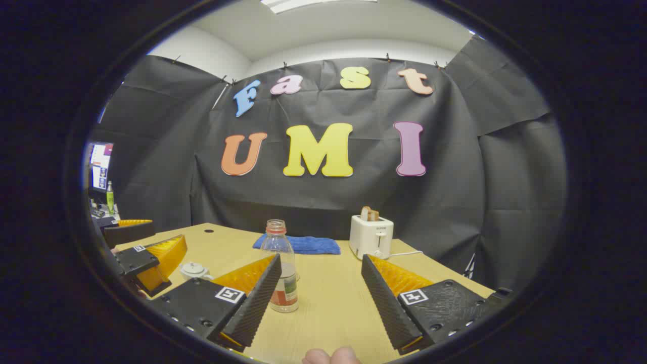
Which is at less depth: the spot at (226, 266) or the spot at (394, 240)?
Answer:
spot at (226, 266)
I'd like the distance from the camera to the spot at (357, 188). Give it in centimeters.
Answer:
76.5
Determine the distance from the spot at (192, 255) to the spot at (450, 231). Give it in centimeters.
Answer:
114.3
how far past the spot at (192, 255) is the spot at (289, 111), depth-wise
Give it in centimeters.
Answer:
45.3
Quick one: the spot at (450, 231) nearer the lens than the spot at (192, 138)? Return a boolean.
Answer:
true
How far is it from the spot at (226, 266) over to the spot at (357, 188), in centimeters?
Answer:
65.1
